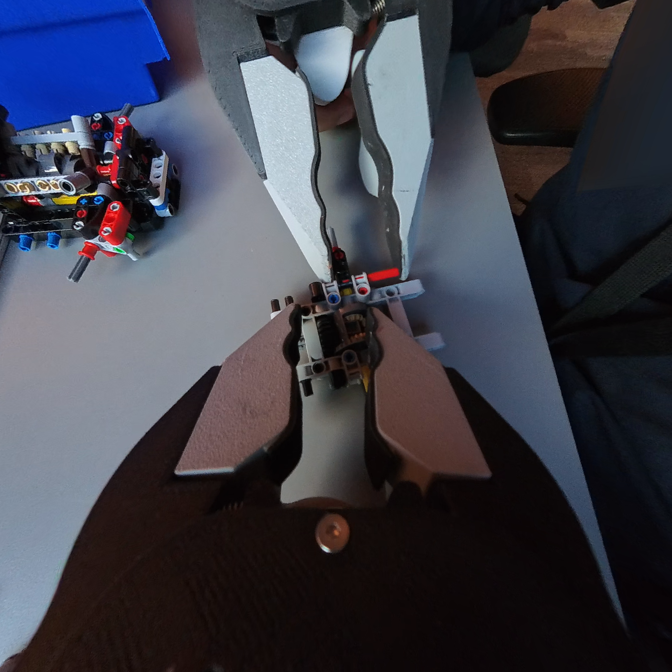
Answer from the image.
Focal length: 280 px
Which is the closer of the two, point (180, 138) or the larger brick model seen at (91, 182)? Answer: The larger brick model seen at (91, 182) is the nearer one.
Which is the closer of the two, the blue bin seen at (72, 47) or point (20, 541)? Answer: Point (20, 541) is the nearer one.
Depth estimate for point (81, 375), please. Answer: It's roughly 15.2 cm from the lens.
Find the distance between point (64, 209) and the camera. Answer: The depth is 16.2 cm.
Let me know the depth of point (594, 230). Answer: Estimated at 16.1 cm.
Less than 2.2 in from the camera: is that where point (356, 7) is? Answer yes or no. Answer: no
